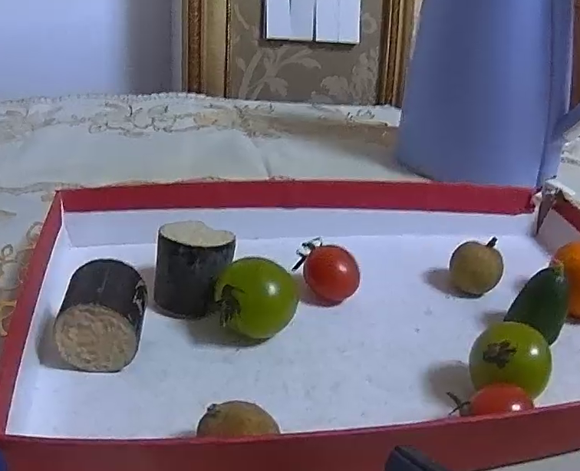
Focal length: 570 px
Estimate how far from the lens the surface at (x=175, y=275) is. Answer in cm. 24.7cm.
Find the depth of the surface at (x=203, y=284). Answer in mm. 247mm.
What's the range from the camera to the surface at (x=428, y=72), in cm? 46.4cm.
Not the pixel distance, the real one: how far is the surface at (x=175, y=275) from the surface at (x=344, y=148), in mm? 319mm.
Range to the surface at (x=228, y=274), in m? 0.235m.
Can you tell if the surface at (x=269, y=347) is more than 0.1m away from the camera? Yes.
